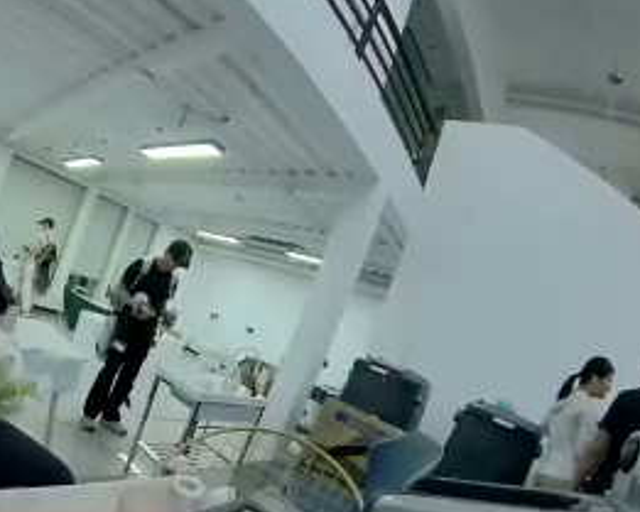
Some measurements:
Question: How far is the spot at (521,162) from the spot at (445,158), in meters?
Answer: 0.67

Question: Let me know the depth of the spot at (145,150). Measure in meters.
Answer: 3.32

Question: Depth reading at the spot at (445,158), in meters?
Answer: 3.61

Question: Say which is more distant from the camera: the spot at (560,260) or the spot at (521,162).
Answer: spot at (521,162)

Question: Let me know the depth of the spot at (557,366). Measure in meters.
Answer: 2.50

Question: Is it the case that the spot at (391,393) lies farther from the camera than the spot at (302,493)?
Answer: yes

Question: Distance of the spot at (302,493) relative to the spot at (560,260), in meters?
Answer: 2.63

